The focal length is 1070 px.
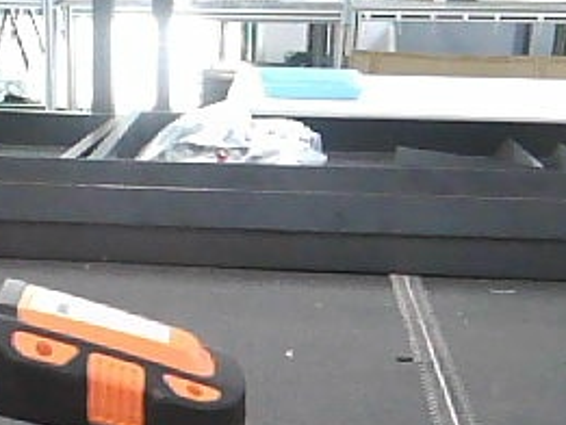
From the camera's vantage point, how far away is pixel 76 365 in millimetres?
383

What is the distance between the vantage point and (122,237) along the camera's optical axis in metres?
1.04

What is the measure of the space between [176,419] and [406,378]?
44.3 centimetres

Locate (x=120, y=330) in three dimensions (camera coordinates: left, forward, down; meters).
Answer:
(0.063, 0.406, 0.046)

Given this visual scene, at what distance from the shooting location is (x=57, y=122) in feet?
6.90

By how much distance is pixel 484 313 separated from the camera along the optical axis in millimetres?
950

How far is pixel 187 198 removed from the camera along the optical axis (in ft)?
3.38

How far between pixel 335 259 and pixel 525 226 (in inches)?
7.01

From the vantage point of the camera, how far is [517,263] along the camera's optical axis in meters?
1.04

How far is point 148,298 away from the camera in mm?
951

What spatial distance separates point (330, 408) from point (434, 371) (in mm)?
108

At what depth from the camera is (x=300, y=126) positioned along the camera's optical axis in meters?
1.91

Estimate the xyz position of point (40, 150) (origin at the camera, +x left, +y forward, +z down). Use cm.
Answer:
(48.2, 209.2, -12.3)

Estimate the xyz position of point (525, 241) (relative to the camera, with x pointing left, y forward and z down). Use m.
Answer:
(-0.225, 1.038, 0.028)

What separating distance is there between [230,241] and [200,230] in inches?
1.24

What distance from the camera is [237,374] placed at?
0.41 metres

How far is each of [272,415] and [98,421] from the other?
1.177 feet

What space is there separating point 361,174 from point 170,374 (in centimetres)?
93.5
